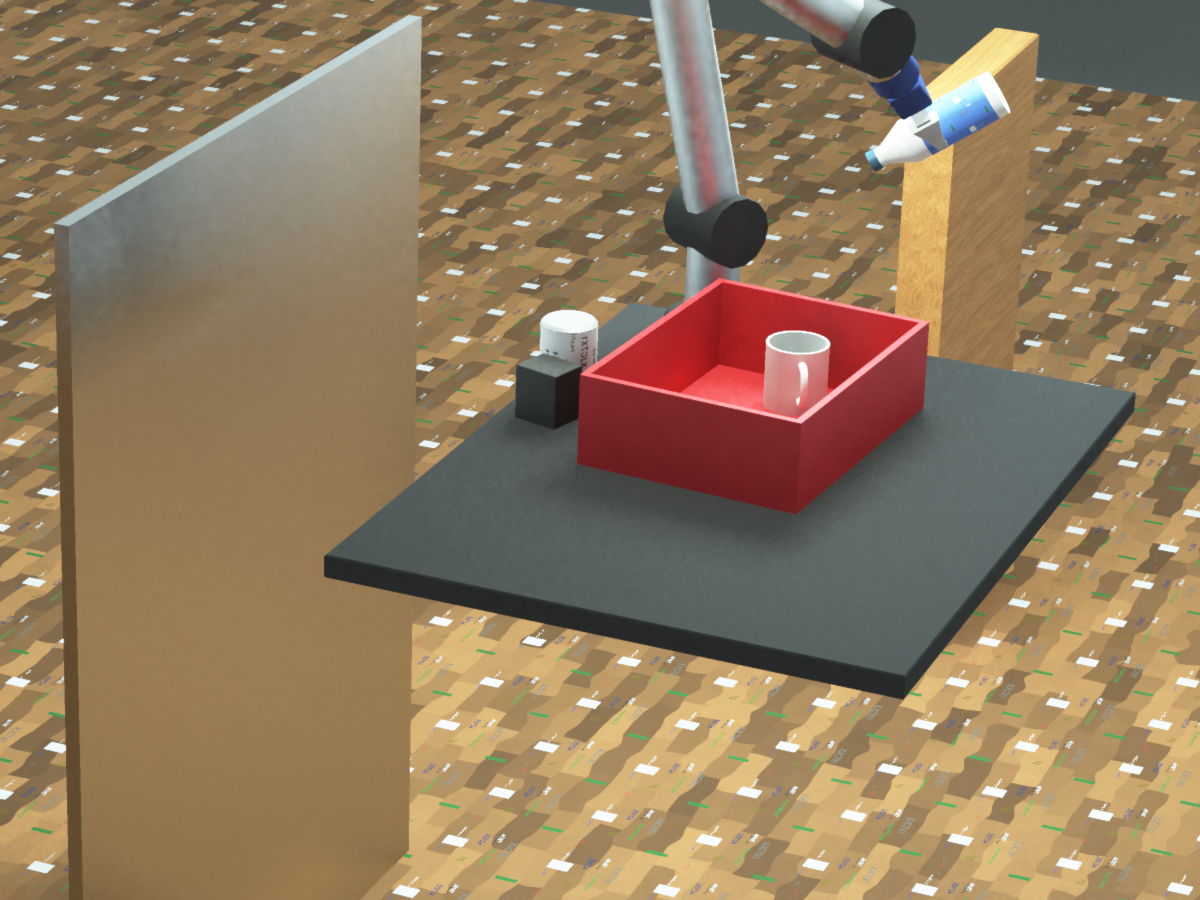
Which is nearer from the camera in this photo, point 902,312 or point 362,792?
point 362,792

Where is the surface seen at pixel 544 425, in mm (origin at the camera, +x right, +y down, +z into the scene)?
(-71, -31, 4991)

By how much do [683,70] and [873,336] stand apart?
0.42 meters

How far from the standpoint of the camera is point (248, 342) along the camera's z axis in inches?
199.95

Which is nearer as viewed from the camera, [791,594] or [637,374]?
[791,594]

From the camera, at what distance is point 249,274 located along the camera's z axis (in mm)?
5045

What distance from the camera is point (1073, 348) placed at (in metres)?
7.93

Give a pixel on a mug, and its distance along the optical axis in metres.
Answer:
(795, 372), 5.021 metres

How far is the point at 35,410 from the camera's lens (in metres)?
7.45

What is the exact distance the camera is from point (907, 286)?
6331 millimetres

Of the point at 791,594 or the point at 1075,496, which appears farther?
the point at 1075,496

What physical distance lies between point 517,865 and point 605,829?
17.9 cm

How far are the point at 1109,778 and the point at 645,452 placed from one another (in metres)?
1.64

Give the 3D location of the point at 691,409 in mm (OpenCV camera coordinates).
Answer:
(112, -49, 4781)

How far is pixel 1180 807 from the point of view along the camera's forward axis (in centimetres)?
611.7

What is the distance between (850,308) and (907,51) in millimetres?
366

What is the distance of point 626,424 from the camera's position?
4.83m

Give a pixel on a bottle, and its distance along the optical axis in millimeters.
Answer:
[953,122], 5379 millimeters

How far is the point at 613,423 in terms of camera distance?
484.0cm
